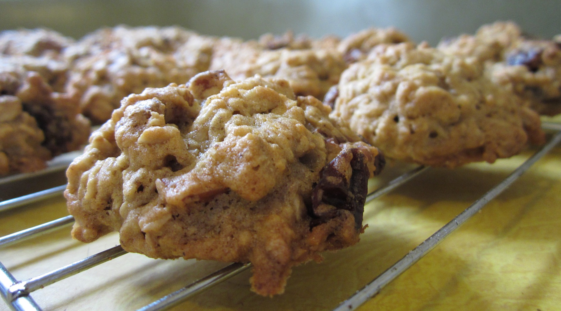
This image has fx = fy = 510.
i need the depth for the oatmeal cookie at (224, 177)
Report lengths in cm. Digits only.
9.0
